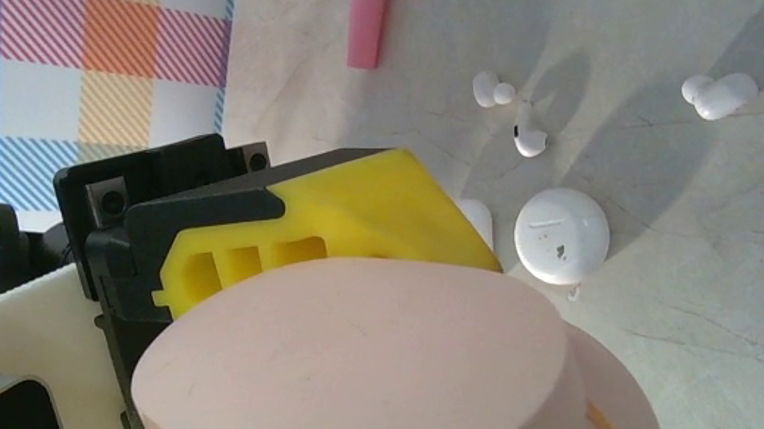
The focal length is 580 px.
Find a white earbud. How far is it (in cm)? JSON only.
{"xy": [714, 99], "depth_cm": 23.5}
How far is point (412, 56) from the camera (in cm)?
41.5
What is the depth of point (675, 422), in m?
0.258
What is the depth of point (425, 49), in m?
0.403
